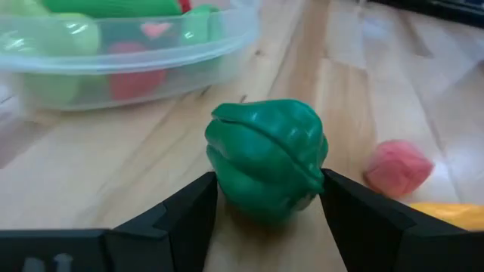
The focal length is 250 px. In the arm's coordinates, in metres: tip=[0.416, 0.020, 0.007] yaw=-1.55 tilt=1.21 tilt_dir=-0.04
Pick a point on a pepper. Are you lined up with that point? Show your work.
Pepper: pixel (266, 158)
Where the gripper would land if lowered vertically: (267, 181)
Error right in the image ≈ -0.006 m
Error up in the image ≈ -0.011 m (as if seen from straight overhead; perspective puts the point's pixel above the landing spot)
Image right, in the arm's axes = (cos(yaw), sin(yaw)) = (cos(-1.55), sin(-1.55)) = (0.021, -1.000)
Image up, in the arm's axes = (-sin(yaw), cos(yaw)) = (1.000, 0.021)
Move = error right · image right + error up · image up = -0.006 · (0.021, -1.000) + (-0.011) · (1.000, 0.021) = (-0.011, 0.006) m
Goal = tip + move = (0.416, 0.020) + (-0.011, 0.006) = (0.405, 0.026) m
Distance to move = √((-0.011)² + 0.006²) = 0.013 m
Lined up (within 0.02 m)? 0.013 < 0.02, so yes
